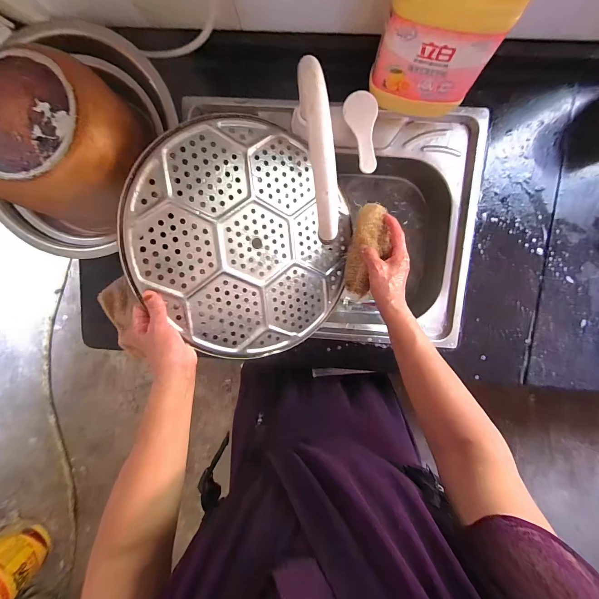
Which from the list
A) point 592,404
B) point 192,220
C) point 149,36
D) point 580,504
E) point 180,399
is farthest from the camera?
point 580,504

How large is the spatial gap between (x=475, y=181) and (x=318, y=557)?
0.569m

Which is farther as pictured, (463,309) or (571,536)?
(571,536)

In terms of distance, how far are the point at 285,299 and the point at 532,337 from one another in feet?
1.520

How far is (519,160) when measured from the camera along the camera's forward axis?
0.500 m

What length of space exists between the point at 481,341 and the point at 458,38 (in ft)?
1.532

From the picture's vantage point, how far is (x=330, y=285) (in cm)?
55.1

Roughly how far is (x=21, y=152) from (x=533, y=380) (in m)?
0.880

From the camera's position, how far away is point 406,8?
0.339 metres

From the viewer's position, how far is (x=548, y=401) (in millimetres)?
1234

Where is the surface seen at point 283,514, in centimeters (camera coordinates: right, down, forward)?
(-1.5, 19.5, 26.4)

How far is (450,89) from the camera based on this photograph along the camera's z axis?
16.63 inches

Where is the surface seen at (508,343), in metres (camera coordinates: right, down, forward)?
(0.392, 0.082, 0.547)

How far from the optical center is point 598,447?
121.7cm

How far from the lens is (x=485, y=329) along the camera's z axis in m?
0.547

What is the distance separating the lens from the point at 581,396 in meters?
1.180

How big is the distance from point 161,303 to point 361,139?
0.371 meters

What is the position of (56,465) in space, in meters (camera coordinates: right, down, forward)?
(-1.099, 0.752, 1.321)

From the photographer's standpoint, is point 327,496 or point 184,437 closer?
point 327,496

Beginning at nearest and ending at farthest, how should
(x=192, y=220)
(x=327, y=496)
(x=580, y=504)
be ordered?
(x=327, y=496) → (x=192, y=220) → (x=580, y=504)

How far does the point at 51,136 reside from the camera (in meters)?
0.369

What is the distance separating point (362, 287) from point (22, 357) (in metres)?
1.679
